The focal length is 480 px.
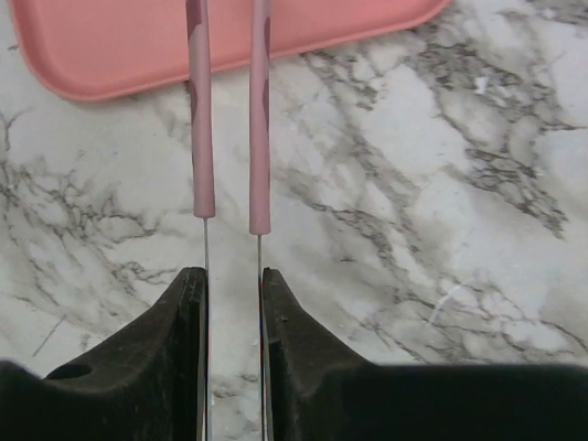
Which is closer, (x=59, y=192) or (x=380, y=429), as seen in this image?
(x=380, y=429)

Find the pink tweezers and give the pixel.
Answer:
(199, 116)

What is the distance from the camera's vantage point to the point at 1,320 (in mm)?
254

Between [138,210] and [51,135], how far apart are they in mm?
61

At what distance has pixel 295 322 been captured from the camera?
0.098m

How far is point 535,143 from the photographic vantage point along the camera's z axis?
0.258 meters

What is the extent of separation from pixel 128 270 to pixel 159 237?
0.083ft

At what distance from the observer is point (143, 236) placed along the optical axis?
0.829 feet

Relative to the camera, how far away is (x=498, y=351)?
27.3 cm

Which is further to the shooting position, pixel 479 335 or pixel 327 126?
pixel 479 335

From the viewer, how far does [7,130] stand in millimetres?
241

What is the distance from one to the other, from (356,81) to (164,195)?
0.116 meters

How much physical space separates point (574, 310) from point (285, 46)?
209 millimetres

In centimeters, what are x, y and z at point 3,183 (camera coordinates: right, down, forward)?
(-15.6, -2.0, 24.4)

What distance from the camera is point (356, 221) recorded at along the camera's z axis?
25.8cm

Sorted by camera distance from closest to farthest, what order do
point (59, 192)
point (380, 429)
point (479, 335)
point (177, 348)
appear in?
point (380, 429)
point (177, 348)
point (59, 192)
point (479, 335)

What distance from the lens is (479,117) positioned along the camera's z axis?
0.836 feet

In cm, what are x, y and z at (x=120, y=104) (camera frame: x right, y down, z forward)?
(-9.1, -6.1, 24.3)
